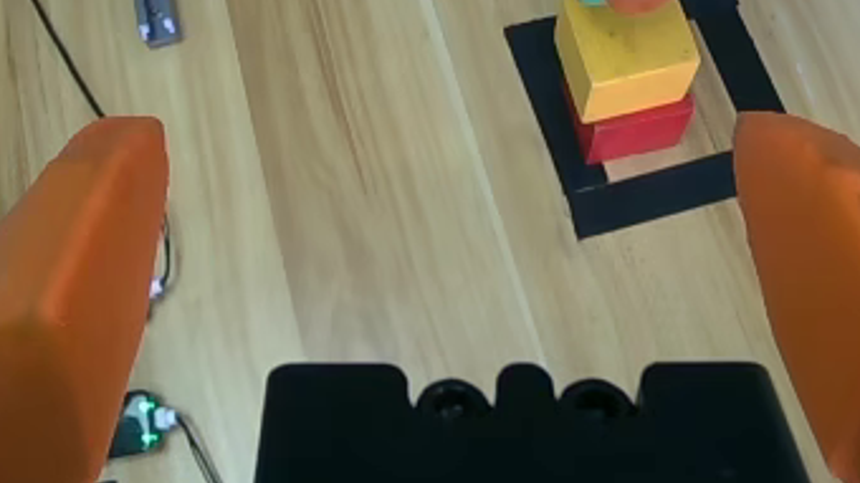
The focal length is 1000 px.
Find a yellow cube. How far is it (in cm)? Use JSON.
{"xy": [628, 61], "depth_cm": 34.8}
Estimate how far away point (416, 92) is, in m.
0.436
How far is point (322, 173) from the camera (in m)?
0.424
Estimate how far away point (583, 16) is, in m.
0.356
